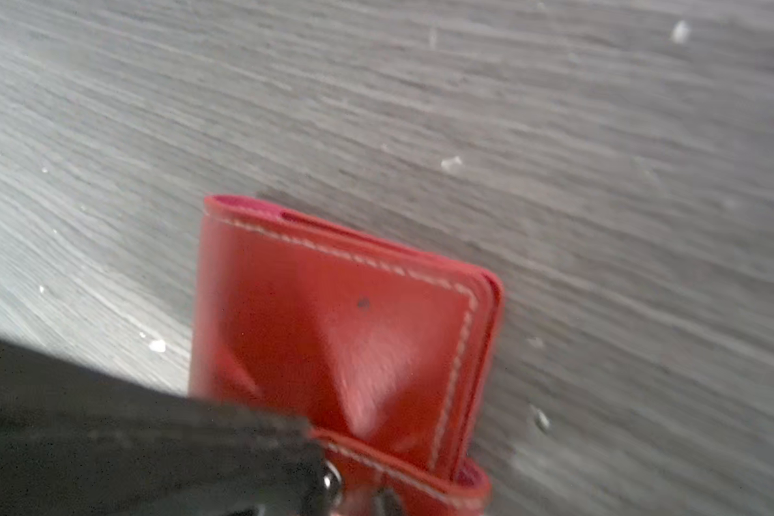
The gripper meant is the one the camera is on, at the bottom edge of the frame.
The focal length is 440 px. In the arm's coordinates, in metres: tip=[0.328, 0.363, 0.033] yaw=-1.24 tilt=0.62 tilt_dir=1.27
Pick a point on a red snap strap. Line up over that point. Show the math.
Red snap strap: at (431, 493)
Spot straight below the gripper: (364, 507)
Error right in the picture ≈ 0.016 m
Error up in the picture ≈ 0.009 m
Picture right, in the arm's axes = (cos(yaw), sin(yaw)) = (cos(-1.24), sin(-1.24)) = (0.325, -0.946)
Picture up, in the arm's axes = (-sin(yaw), cos(yaw)) = (0.946, 0.325)
Move = error right × picture right + error up × picture up = 0.016 × (0.325, -0.946) + 0.009 × (0.946, 0.325) = (0.014, -0.012) m
Goal = tip + move = (0.328, 0.363) + (0.014, -0.012) = (0.342, 0.351) m
Distance to move = √(0.014² + (-0.012)²) = 0.018 m
Lined up before the move (within 0.02 m)? 0.018 < 0.02, so yes
